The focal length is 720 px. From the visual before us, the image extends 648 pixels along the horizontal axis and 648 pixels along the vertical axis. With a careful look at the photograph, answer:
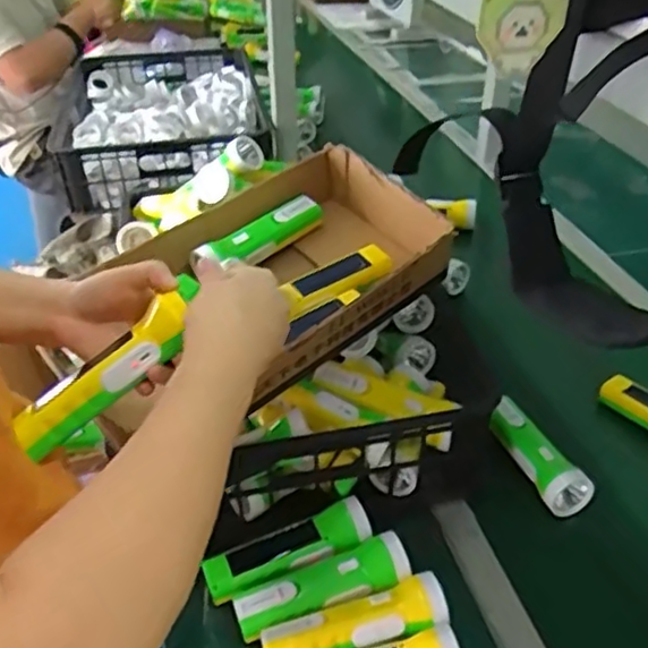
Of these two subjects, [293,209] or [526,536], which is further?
[293,209]

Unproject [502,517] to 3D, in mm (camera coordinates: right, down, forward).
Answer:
(197, 213, 794)

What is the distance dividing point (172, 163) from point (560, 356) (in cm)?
78.0

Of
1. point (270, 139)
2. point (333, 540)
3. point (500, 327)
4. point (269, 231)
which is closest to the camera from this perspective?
point (333, 540)

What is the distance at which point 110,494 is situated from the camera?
0.315m

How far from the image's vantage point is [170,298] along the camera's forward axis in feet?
1.797

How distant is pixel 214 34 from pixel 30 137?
73.8 cm

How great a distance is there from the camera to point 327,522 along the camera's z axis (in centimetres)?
73.8

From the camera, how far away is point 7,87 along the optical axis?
5.668 ft

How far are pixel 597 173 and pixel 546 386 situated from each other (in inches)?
27.84

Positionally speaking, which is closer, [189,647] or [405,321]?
[189,647]

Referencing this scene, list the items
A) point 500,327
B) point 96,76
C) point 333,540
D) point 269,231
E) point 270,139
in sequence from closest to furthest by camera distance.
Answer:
point 333,540, point 269,231, point 500,327, point 270,139, point 96,76

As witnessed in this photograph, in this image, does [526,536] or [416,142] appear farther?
[526,536]

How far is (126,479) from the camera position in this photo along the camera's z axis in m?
0.324

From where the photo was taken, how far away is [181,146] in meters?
1.337

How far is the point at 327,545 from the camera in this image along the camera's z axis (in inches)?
28.49

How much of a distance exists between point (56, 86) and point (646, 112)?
1.637 meters

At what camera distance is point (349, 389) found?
2.581 feet

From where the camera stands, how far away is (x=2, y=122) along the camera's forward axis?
183.7 centimetres

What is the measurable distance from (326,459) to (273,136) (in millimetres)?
815

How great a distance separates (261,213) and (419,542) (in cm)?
41.8

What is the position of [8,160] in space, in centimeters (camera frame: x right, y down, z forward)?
(-85.4, -44.4, 196.1)

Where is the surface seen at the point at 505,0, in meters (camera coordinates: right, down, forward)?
(0.096, -0.171, 0.375)
